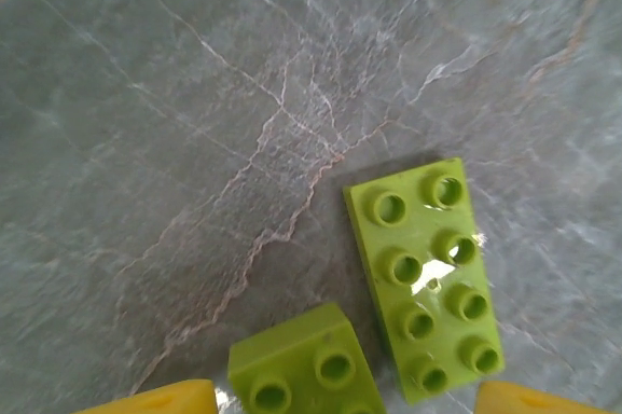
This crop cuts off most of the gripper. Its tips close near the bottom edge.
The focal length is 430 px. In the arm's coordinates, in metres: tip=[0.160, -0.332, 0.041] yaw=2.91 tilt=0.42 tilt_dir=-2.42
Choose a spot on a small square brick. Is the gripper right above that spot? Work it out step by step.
Small square brick: pixel (307, 391)
Going straight down, the gripper lands at: (339, 389)
Error right in the picture ≈ -0.007 m
Error up in the picture ≈ -0.001 m
Picture right, in the arm's axes = (cos(yaw), sin(yaw)) = (cos(2.91), sin(2.91)) = (-0.973, 0.230)
Picture up, in the arm's axes = (-sin(yaw), cos(yaw)) = (-0.230, -0.973)
Move = error right · picture right + error up · picture up = -0.007 · (-0.973, 0.230) + (-0.001) · (-0.230, -0.973) = (0.007, -0.001) m
New position = tip + move = (0.160, -0.332) + (0.007, -0.001) = (0.167, -0.333) m
Distance to move = √(0.007² + (-0.001)²) = 0.007 m
Lined up (within 0.02 m)? 0.007 < 0.02, so yes
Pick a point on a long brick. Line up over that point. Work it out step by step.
Long brick: pixel (426, 277)
Going straight down, the gripper lands at: (339, 389)
Error right in the picture ≈ 0.027 m
Error up in the picture ≈ 0.023 m
Picture right, in the arm's axes = (cos(yaw), sin(yaw)) = (cos(2.91), sin(2.91)) = (-0.973, 0.230)
Picture up, in the arm's axes = (-sin(yaw), cos(yaw)) = (-0.230, -0.973)
Move = error right · picture right + error up · picture up = 0.027 · (-0.973, 0.230) + 0.023 · (-0.230, -0.973) = (-0.032, -0.016) m
New position = tip + move = (0.160, -0.332) + (-0.032, -0.016) = (0.128, -0.348) m
Distance to move = √((-0.032)² + (-0.016)²) = 0.036 m
Lined up already (within 0.02 m)? 0.036 ≥ 0.02, so no
